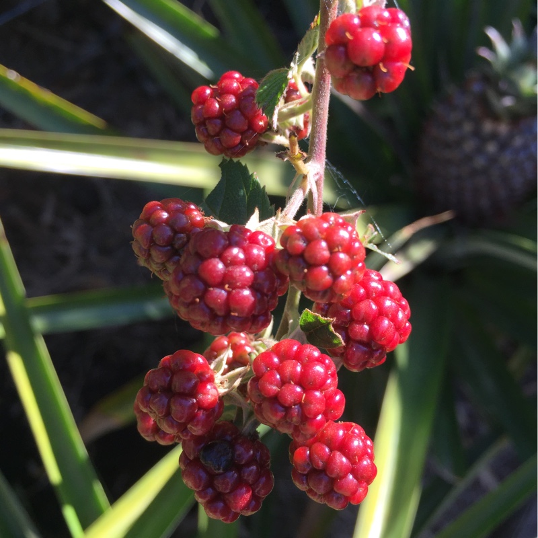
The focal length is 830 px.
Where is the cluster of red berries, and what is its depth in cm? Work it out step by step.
Pixel: (261, 373)
Edges: (245, 228), (259, 505)
Apparent size = √((259 - 245)² + (505 - 228)²) = 277 px
Real size ≈ 4.7 cm
Depth = focal length · real size / apparent size = 830 · 4.7 / 277 = 14.1 cm
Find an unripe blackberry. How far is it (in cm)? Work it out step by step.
Pixel: (227, 281)
Edges: (173, 306), (272, 257)
Apparent size = √((272 - 173)² + (306 - 257)²) = 110 px
Real size ≈ 1.7 cm
Depth = focal length · real size / apparent size = 830 · 1.7 / 110 = 12.8 cm
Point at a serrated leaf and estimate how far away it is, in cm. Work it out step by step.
Pixel: (238, 195)
Edges: (219, 165), (261, 219)
Apparent size = √((261 - 219)² + (219 - 165)²) = 68 px
Real size ≈ 1.3 cm
Depth = focal length · real size / apparent size = 830 · 1.3 / 68 = 15.9 cm
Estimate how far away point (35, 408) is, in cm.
20.7
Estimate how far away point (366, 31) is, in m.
0.125
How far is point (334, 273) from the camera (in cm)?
12.9
